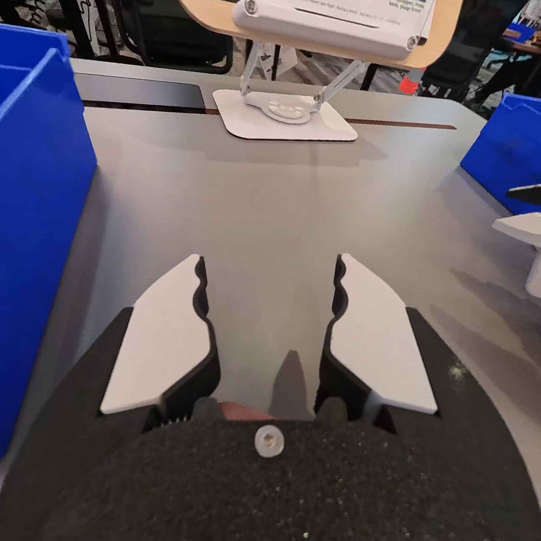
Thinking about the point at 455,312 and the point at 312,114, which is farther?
the point at 312,114

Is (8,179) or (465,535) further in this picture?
(8,179)

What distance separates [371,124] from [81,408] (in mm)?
569

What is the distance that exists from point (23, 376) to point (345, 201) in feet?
1.049

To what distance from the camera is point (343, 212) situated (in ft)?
0.950

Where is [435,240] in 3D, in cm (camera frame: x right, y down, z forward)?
(19.6, -3.6, 28.6)

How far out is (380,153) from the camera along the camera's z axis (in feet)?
1.311

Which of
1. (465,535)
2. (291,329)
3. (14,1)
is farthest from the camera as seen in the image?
(14,1)

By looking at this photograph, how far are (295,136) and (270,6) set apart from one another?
15.2 centimetres

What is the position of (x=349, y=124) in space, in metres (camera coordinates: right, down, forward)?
(0.147, -0.270, 0.450)

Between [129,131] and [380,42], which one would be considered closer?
[380,42]

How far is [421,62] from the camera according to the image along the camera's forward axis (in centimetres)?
31.3

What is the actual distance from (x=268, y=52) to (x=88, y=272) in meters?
2.423

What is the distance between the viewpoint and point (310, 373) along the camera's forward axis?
0.172 metres

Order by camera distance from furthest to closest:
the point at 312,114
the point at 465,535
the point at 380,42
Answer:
the point at 312,114 > the point at 380,42 > the point at 465,535

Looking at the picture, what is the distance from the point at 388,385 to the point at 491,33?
3.158 metres

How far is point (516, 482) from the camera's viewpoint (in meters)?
0.046

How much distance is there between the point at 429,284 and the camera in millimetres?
241

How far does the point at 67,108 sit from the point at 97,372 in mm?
231

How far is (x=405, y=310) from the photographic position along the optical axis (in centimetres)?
8.7

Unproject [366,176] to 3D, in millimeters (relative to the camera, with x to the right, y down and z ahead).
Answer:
(139, -136, 349)

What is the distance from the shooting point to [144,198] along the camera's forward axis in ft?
0.817

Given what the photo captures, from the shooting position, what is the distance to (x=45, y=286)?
0.523ft
